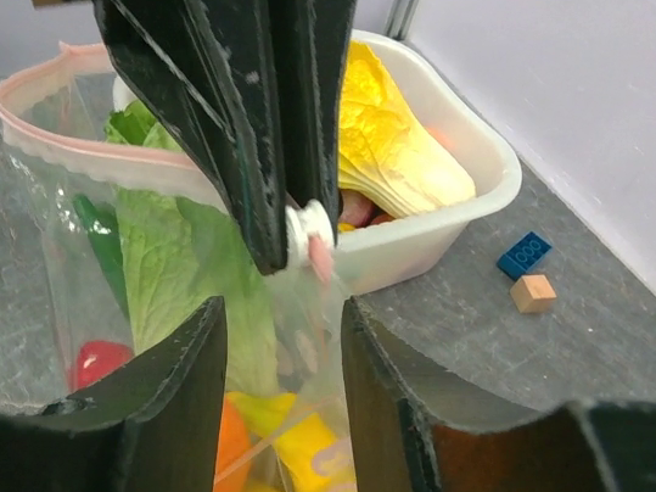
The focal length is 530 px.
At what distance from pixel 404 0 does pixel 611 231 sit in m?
0.52

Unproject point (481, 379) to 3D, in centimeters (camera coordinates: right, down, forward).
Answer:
(14.7, 12.9, 51.9)

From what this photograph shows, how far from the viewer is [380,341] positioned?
0.11 meters

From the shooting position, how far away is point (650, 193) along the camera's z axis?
2.168 ft

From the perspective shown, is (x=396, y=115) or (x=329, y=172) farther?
(x=396, y=115)

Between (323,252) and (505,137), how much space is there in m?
0.75

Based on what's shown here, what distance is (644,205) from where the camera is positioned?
2.196ft

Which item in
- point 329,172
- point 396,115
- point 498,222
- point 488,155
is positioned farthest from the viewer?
point 498,222

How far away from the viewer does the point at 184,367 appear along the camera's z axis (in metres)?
0.09

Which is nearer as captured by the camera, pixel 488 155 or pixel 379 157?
pixel 379 157

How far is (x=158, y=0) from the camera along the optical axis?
13.0 cm

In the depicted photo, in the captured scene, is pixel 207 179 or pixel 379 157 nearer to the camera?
pixel 207 179

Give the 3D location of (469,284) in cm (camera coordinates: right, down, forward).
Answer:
(15.4, 4.2, 59.4)

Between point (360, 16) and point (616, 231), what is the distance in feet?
1.79

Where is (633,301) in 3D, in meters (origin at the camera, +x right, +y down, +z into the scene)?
(0.355, 0.065, 0.638)

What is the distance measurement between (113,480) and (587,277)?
67.8 centimetres

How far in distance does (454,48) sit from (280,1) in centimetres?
84.5

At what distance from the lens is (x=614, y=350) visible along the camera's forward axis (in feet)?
1.91

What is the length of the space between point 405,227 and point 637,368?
341 millimetres

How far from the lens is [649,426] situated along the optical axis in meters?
0.03

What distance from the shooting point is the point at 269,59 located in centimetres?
11.1

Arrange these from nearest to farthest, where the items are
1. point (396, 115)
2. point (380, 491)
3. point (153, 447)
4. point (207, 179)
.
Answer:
point (153, 447), point (380, 491), point (207, 179), point (396, 115)

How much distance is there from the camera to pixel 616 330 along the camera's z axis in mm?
601
